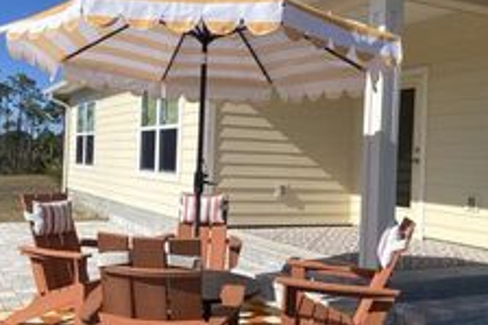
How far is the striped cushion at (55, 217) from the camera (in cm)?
478.5
